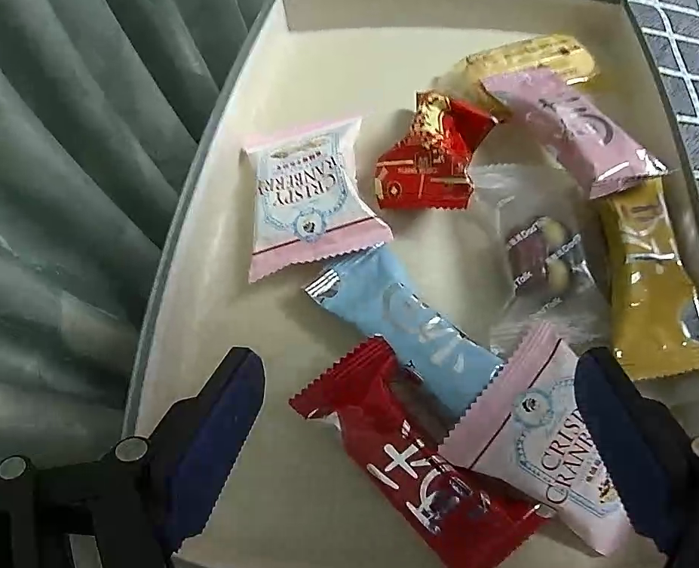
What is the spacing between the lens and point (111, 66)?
0.427 meters

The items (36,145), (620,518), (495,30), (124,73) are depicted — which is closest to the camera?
(620,518)

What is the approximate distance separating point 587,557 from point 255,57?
268mm

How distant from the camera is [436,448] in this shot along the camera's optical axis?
0.454 feet

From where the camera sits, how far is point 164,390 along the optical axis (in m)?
0.165

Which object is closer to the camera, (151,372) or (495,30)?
(151,372)

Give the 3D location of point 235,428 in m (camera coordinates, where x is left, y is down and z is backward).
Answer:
(0.026, 0.032, -0.098)

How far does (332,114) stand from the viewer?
223 millimetres

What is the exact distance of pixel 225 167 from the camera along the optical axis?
202mm

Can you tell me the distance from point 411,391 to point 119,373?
1.576ft

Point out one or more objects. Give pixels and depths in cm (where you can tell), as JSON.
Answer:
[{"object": "cream tray", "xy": [218, 139], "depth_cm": 19.4}, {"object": "clear packet", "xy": [535, 253]}, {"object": "red foil pack", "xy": [430, 162], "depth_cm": 17.3}, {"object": "pink bar", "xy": [573, 132], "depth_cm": 15.3}, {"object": "blue bar", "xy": [406, 328], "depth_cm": 15.8}, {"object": "yellow biscuit pack", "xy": [535, 57], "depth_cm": 19.8}]

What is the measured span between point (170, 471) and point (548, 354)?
0.392 feet

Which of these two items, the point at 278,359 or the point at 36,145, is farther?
the point at 36,145

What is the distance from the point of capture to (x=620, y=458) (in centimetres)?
7.5

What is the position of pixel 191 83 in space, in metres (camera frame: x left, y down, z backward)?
(0.232, -0.273, -0.586)

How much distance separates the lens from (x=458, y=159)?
171 millimetres

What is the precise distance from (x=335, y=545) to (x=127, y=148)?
49.1 centimetres

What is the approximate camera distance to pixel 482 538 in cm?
12.7
